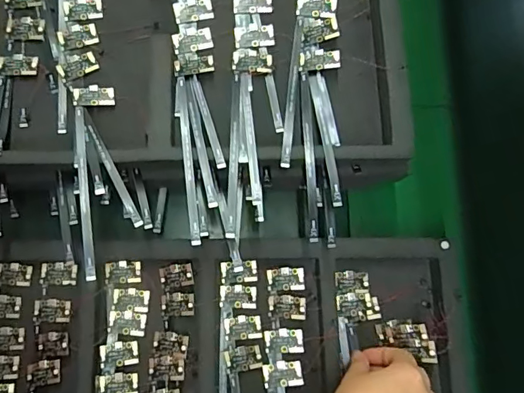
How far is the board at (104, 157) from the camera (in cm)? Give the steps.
Edges: (75, 103), (141, 227)
Physical size ≈ 12.3 cm
Apparent size = √((141 − 75)² + (227 − 103)²) = 140 px
Focal length ≈ 460 px
Distance = focal length × physical size ÷ apparent size = 460 × 12.3 ÷ 140 = 40.4 cm
